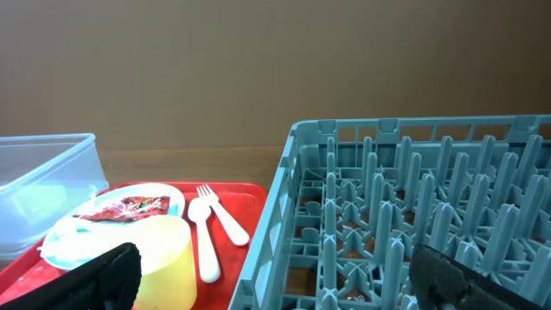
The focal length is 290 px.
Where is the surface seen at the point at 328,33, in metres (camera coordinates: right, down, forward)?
(0.100, -0.230, 0.536)

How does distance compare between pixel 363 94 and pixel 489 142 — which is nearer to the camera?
pixel 489 142

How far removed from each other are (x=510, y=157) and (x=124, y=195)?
1.748ft

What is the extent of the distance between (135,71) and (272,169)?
0.370m

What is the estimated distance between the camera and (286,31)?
54.3 cm

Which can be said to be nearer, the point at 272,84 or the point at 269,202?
the point at 269,202

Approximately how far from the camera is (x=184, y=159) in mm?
620

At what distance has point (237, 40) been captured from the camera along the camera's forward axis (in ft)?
1.835

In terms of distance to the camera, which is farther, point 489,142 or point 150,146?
point 150,146

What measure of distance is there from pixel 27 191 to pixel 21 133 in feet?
1.577

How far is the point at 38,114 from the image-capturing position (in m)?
0.686

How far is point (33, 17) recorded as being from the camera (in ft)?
1.913

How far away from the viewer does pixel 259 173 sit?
0.538 meters

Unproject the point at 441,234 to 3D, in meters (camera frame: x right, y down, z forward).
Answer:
(0.162, 0.077, 0.276)

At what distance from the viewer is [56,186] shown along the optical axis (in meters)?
0.418

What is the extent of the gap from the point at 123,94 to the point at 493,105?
0.781m

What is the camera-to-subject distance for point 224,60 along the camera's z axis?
58.0cm
